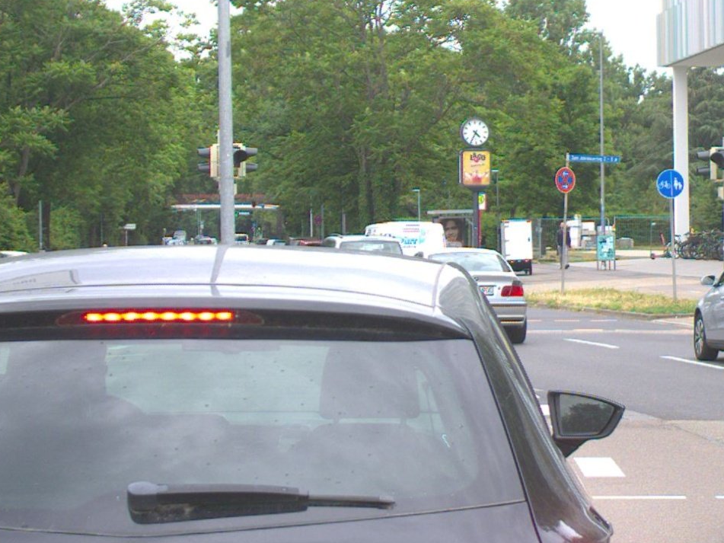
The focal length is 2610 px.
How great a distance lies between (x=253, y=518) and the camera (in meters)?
4.13

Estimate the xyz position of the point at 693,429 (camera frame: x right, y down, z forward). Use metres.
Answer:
(2.56, 1.21, 20.11)

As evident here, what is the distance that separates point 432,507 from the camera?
4.30 meters

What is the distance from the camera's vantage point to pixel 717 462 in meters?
17.3

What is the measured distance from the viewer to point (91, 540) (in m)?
4.16

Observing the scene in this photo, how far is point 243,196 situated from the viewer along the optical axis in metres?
42.1

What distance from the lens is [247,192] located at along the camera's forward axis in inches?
1828

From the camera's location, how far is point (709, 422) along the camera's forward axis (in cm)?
2105

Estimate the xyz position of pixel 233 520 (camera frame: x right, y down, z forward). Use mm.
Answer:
(-200, 385, 4075)

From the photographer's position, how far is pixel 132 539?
4.14m

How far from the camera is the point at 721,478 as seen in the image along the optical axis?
52.8 feet
